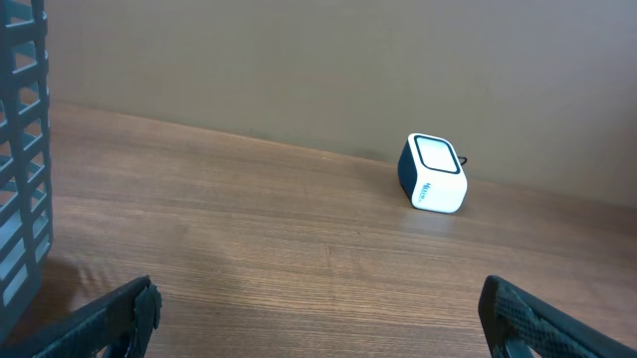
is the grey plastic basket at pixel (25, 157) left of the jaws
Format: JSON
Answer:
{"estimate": true}
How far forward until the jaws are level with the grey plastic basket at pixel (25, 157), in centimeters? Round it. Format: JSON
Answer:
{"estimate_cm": 11}
